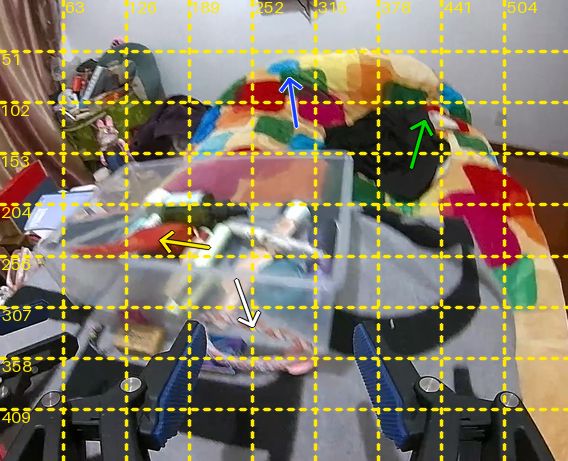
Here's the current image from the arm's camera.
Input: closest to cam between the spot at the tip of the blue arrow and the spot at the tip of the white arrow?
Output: the spot at the tip of the white arrow
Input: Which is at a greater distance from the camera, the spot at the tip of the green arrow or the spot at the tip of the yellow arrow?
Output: the spot at the tip of the green arrow
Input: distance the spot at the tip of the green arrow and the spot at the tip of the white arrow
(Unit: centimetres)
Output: 71.7 centimeters
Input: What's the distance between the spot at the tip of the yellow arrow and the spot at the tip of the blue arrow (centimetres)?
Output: 74.1 centimeters
